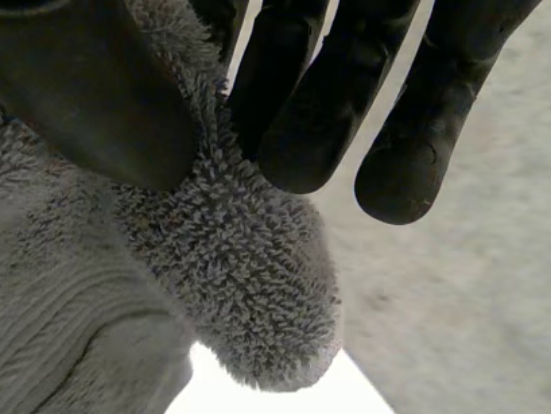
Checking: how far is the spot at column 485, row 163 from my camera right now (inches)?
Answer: It's 22.9 in away.
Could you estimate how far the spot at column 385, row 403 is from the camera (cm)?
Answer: About 61.6 cm from the camera.
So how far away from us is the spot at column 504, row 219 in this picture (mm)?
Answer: Around 573 mm.
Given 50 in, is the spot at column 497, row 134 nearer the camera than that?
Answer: yes
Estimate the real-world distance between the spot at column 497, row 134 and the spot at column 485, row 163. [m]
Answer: Around 0.032 m, point to point.
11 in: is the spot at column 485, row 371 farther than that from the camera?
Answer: yes
